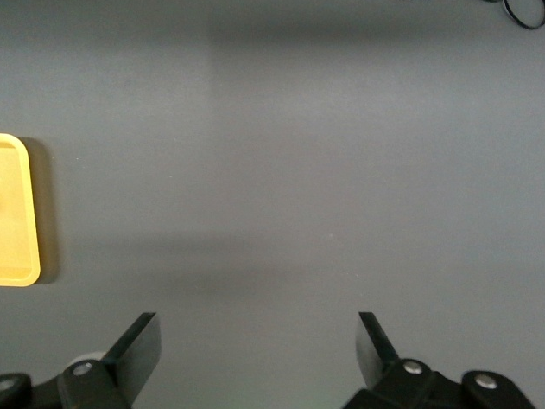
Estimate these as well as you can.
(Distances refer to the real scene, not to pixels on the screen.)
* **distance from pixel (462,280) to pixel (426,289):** 6.4 cm
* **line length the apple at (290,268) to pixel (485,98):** No apple in view
